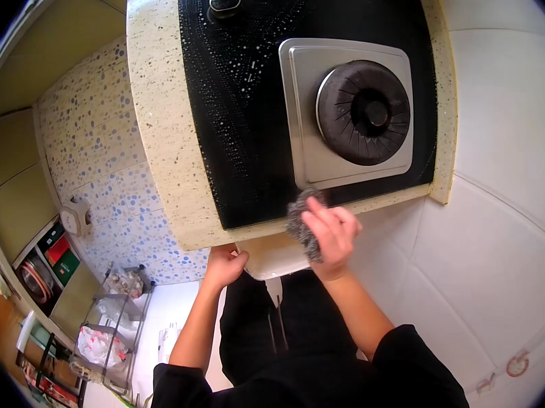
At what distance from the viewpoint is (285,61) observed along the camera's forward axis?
0.237 metres

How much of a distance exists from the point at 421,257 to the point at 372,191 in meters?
0.308

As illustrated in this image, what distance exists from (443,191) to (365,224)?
0.354m

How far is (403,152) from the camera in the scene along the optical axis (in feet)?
1.054

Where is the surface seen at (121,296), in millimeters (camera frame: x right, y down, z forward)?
(-937, 576, 955)

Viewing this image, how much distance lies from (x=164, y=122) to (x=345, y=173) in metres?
0.287

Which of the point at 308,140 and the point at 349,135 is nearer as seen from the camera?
the point at 349,135

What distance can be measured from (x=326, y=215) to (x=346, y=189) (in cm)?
6.4

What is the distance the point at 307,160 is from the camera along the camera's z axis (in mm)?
304

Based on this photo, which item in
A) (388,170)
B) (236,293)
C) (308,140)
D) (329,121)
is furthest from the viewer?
(236,293)

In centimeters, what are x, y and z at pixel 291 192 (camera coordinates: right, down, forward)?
(2.9, -1.7, 32.2)

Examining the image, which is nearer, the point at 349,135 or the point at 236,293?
the point at 349,135

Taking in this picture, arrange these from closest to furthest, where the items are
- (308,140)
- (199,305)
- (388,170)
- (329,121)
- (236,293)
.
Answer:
1. (329,121)
2. (308,140)
3. (388,170)
4. (199,305)
5. (236,293)

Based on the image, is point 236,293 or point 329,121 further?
point 236,293

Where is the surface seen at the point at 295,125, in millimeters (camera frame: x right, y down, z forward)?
(32, -110, 281)

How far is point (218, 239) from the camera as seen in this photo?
358 millimetres

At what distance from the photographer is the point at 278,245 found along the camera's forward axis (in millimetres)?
560

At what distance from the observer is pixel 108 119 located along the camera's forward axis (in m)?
0.876

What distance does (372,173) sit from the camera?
0.326 metres

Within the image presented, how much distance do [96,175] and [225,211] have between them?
1.219 metres

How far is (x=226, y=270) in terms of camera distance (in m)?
0.407

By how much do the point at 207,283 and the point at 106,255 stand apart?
1.372m

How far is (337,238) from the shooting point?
0.306 m
